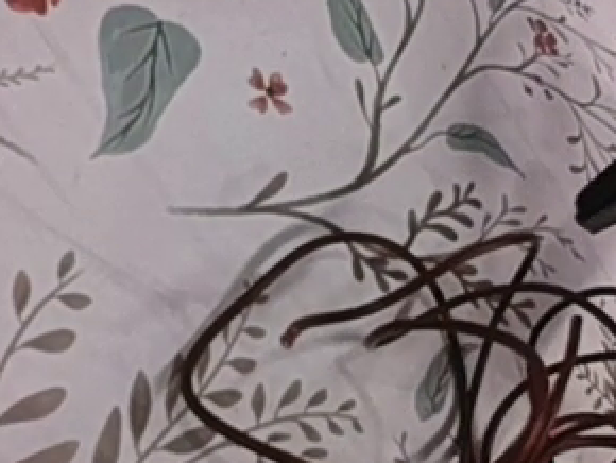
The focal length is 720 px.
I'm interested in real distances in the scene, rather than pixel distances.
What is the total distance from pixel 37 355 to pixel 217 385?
28 mm

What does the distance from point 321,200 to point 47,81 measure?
0.05 metres

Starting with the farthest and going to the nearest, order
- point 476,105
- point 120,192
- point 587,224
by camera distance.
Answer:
point 476,105 > point 587,224 > point 120,192

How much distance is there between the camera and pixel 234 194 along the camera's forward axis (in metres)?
0.12

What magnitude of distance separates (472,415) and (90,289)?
2.95 inches

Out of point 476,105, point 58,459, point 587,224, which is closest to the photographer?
point 58,459

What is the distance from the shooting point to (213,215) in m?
0.12

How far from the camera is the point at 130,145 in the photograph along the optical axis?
115 millimetres

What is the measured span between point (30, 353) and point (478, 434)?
85 millimetres

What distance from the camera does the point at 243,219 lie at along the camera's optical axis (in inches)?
4.81

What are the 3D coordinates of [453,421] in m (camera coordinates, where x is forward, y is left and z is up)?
(0.131, -0.027, -0.036)

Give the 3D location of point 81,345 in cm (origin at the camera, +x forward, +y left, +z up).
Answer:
(9.7, 3.2, -1.5)

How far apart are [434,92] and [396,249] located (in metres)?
0.05

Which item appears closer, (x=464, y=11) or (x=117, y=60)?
(x=117, y=60)

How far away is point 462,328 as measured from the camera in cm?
14.1

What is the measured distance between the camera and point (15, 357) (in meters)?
0.09

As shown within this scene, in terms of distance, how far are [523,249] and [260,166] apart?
0.238ft

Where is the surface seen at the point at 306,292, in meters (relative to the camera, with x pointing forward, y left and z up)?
(0.124, 0.000, -0.010)

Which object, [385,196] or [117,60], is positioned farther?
[385,196]

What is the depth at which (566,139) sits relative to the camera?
0.666 feet

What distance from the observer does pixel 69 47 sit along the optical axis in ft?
0.38

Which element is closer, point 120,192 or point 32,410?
point 32,410

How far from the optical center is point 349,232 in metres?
0.14
